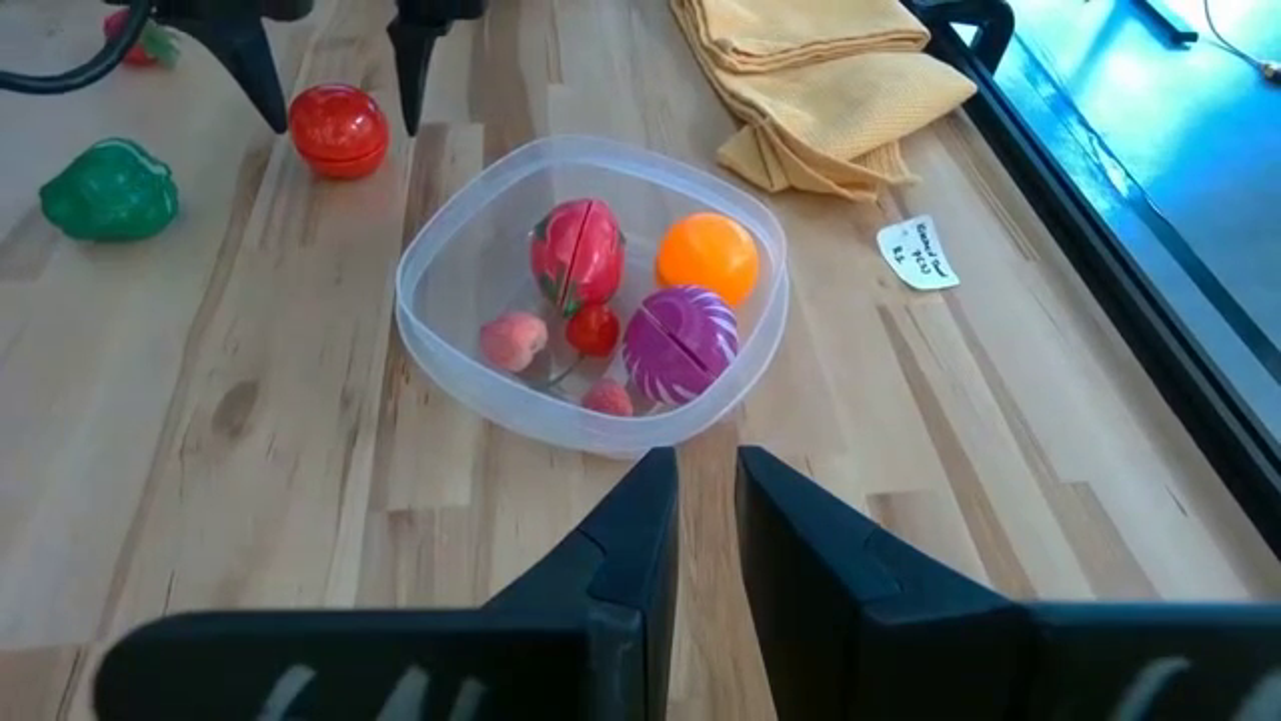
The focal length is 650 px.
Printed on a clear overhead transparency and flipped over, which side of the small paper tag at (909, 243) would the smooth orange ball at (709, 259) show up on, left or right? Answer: right
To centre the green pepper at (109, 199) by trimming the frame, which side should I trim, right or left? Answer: right
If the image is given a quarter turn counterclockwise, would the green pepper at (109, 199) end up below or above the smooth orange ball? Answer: below
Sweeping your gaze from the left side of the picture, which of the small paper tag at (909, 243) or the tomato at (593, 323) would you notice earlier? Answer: the tomato
